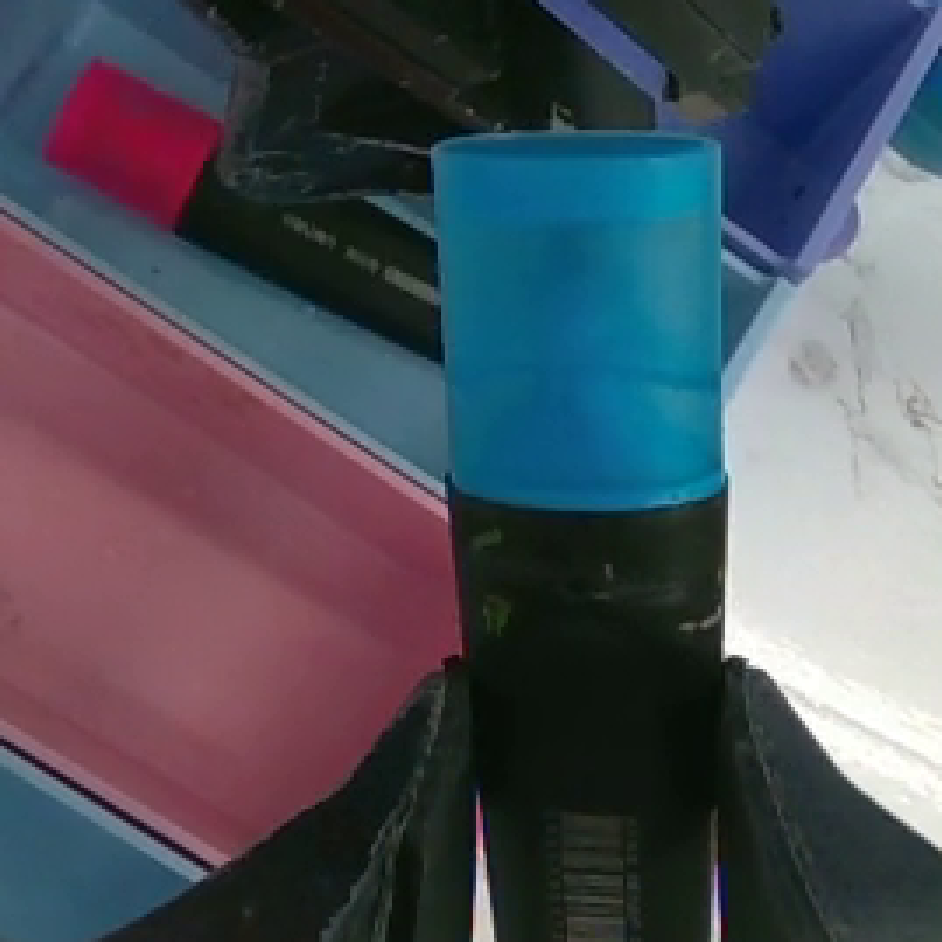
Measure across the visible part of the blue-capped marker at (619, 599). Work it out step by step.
Physical size: about 2.6 cm
Endpoints: (461, 602), (724, 598)
Size in pixels = sqrt((724 - 461)^2 + (602 - 598)^2) = 263 px
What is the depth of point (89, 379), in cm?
30.3
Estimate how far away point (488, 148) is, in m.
0.12
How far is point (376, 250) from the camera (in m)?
0.31
